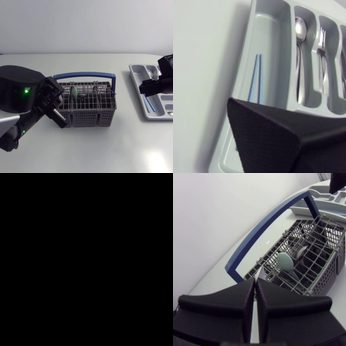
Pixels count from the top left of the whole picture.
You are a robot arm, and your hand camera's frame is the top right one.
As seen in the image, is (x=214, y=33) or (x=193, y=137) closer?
(x=193, y=137)

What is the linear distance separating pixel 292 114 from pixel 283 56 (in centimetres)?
26.5

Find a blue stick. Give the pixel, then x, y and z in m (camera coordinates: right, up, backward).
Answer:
[253,78], at (-0.011, 0.014, -0.315)

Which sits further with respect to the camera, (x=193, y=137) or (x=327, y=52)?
(x=327, y=52)

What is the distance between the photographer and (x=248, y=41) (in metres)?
0.284

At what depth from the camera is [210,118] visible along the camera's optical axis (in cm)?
26.6

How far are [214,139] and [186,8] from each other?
27.9 centimetres

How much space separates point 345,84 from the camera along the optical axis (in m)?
0.386

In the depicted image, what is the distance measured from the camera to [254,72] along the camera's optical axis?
1.054ft

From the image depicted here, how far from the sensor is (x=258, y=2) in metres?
0.362

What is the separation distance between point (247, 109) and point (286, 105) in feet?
0.592

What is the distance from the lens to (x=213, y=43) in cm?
32.5

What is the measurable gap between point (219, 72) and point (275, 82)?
0.101 metres

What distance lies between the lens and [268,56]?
350 mm

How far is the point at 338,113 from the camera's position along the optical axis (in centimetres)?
31.7

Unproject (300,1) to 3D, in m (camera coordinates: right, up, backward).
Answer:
(0.135, 0.236, -0.485)

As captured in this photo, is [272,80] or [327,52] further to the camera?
[327,52]

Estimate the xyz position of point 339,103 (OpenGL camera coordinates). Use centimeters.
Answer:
(15.8, -3.7, -32.6)
